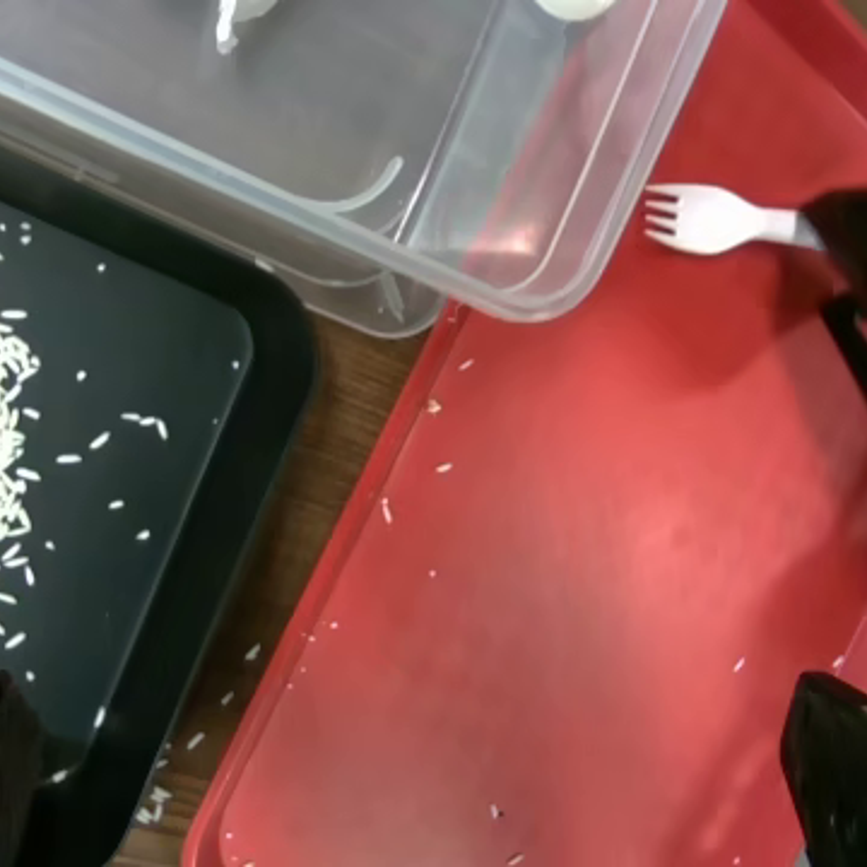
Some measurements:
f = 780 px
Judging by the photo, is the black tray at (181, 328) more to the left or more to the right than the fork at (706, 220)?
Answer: left
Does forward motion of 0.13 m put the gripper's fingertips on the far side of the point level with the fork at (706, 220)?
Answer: No.
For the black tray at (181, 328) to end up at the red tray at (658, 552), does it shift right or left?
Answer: right
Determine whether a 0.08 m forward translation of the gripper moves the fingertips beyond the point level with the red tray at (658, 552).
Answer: No.
